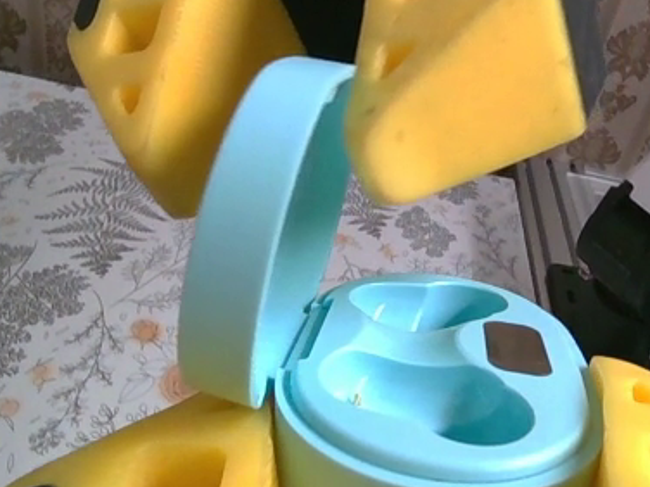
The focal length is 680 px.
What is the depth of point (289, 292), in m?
0.089
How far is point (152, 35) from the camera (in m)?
0.116
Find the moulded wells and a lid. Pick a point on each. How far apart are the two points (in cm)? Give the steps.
Moulded wells: pixel (417, 399), depth ≈ 8.1 cm
Lid: pixel (256, 244), depth ≈ 6.3 cm
Difference across the image ≈ 2.6 cm
Depth difference = 8.1 − 6.3 = 1.8 cm
Total distance = √(difference across the image² + depth difference²) = √(2.6² + 1.8²) = 3.2 cm
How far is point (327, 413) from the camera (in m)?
0.069
